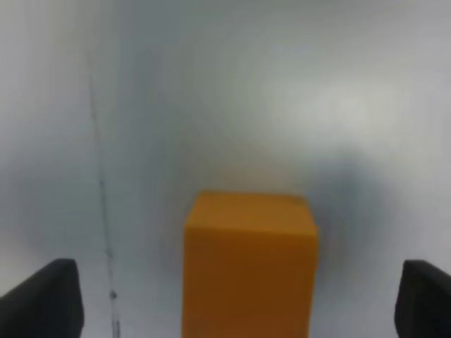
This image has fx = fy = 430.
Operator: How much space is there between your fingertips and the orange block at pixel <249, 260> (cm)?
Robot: 0.7 cm
